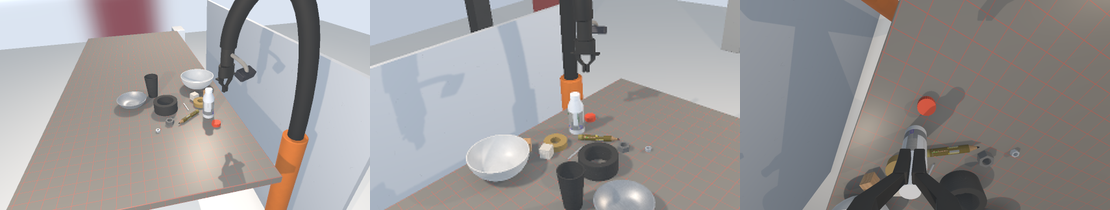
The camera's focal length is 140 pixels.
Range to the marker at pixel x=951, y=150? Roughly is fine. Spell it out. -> three hundred seven millimetres
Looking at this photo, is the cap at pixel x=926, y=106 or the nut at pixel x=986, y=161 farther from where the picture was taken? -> the nut
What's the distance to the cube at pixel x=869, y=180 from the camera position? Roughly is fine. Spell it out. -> three hundred thirty millimetres
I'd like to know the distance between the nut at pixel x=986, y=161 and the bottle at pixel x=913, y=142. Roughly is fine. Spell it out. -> two hundred one millimetres
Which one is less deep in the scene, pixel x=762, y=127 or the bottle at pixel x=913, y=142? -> the bottle at pixel x=913, y=142
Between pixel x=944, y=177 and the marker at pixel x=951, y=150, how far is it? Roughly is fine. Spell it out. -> ninety-eight millimetres
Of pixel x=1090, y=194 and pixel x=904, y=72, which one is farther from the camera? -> pixel x=1090, y=194
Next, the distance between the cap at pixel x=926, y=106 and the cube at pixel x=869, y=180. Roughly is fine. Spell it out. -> two hundred thirty-four millimetres
